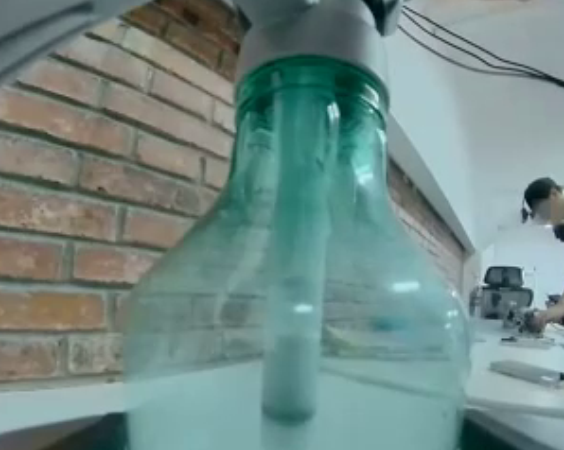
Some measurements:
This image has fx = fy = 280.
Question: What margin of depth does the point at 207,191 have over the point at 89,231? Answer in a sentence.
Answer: That's about 147 millimetres.

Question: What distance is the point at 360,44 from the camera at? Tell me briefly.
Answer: Estimated at 98 millimetres.

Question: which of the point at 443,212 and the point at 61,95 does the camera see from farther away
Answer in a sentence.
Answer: The farther one is the point at 443,212.

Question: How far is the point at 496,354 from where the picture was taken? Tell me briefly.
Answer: 530 millimetres, roughly.

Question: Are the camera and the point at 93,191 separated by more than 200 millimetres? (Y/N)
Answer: Y

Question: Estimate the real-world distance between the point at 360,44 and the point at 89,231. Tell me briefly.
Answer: Close to 372 millimetres.

